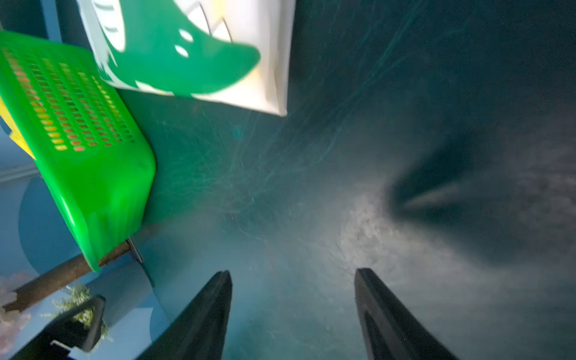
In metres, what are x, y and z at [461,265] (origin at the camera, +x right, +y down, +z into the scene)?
(0.083, 0.040, 0.096)

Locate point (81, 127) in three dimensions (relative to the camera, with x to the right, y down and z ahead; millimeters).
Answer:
(-219, -47, 214)

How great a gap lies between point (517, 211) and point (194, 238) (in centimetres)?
31.0

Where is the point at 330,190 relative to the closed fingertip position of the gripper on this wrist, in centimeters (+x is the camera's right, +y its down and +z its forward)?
(2.7, -4.1, 3.0)

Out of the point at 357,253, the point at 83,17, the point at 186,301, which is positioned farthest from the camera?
the point at 186,301

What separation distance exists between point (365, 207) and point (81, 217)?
26.5cm

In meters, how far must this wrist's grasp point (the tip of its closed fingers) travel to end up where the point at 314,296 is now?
0.088

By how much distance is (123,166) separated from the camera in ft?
0.771

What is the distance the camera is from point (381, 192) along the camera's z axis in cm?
10.7

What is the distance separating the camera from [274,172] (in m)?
0.149

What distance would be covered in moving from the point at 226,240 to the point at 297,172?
0.457 feet

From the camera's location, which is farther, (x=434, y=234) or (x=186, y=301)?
(x=186, y=301)

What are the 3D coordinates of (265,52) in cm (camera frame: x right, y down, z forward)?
(-0.9, -5.3, 9.3)

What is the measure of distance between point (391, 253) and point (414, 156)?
0.054 metres

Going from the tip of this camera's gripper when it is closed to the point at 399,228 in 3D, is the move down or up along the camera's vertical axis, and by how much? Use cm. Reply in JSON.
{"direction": "up", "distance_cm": 2.4}

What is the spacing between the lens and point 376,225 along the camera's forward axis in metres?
0.115

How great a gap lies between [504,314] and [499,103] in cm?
8.9

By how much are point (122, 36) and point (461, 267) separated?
0.767ft

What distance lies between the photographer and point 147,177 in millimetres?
267

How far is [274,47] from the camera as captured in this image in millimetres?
92

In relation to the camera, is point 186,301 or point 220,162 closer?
point 220,162

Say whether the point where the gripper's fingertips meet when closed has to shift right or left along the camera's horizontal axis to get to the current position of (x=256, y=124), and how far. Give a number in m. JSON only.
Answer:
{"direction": "left", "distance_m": 0.022}

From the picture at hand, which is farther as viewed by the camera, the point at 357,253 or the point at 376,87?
the point at 357,253

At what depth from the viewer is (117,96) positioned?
0.260m

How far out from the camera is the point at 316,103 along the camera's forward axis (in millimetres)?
113

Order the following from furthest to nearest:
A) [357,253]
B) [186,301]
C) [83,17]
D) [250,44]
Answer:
1. [186,301]
2. [83,17]
3. [357,253]
4. [250,44]

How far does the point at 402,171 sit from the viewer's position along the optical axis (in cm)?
9.8
